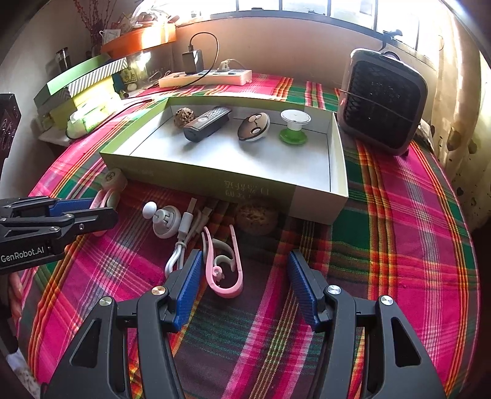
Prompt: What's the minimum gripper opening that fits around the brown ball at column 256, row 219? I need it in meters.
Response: About 0.028 m

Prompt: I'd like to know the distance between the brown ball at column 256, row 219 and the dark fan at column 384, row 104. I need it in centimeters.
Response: About 21.5 cm

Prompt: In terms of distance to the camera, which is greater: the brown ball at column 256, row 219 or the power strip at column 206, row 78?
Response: The power strip

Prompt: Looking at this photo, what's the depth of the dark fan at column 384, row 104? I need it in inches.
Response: About 6.3 in

